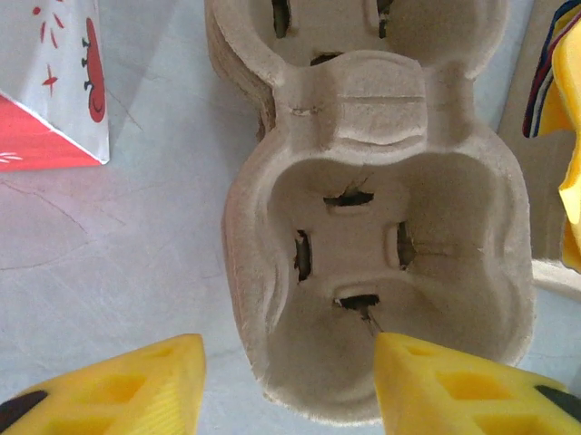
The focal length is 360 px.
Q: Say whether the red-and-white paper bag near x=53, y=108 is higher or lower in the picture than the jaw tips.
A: Higher.
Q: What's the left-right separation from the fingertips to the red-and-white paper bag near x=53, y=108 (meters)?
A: Left by 0.071 m.
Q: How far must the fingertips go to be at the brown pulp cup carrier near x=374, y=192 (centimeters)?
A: 9.1 cm.
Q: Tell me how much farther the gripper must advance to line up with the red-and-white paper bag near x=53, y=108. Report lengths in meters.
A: 0.043 m.
